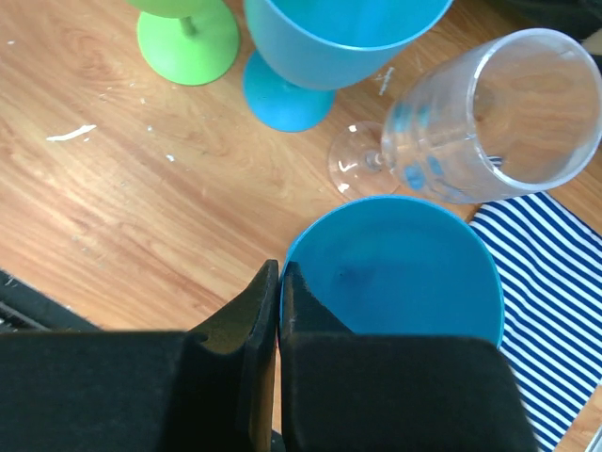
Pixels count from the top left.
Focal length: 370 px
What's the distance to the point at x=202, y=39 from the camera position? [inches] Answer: Approximately 10.9in.
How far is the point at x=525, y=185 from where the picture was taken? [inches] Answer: Approximately 5.3in.
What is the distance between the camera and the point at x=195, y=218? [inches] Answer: Approximately 11.3in.
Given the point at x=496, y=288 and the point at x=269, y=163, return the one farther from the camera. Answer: The point at x=269, y=163.
